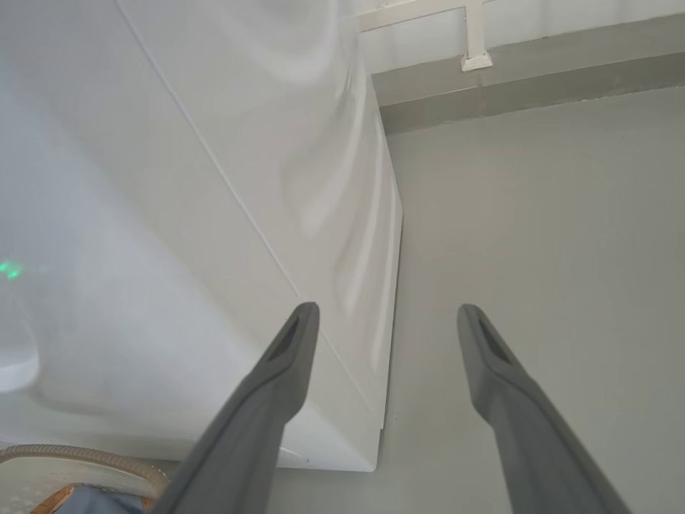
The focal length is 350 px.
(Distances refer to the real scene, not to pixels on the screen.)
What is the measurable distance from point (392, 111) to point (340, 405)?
628mm

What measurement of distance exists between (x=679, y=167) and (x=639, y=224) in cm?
15.2

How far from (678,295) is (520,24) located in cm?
69.6

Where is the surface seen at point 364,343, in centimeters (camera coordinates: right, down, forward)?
(2.1, 8.6, 34.5)

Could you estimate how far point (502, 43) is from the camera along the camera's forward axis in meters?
0.789

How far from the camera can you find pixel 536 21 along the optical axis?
2.450 feet

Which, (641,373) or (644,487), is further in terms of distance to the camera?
(641,373)

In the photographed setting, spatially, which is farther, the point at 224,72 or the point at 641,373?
the point at 641,373

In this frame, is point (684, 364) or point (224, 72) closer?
point (224, 72)

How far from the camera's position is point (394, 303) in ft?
1.584

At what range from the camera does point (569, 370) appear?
0.355 meters

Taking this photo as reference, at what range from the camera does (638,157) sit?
0.526m

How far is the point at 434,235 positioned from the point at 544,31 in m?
0.621

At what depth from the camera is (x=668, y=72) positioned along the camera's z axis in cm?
60.1

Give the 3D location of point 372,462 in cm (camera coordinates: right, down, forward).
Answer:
(2.9, 20.1, 33.8)

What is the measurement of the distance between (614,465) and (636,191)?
40.5 centimetres

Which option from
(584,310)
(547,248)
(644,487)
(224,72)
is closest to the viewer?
(224,72)

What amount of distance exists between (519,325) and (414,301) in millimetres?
136

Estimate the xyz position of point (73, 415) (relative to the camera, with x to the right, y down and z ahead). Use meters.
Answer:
(-0.195, 0.115, 0.266)

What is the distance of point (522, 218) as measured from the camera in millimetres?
522

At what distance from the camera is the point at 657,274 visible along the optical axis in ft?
1.284

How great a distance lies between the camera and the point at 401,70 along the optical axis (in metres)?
0.792

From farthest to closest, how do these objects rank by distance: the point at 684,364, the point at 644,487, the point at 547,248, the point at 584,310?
the point at 547,248 > the point at 584,310 > the point at 684,364 > the point at 644,487
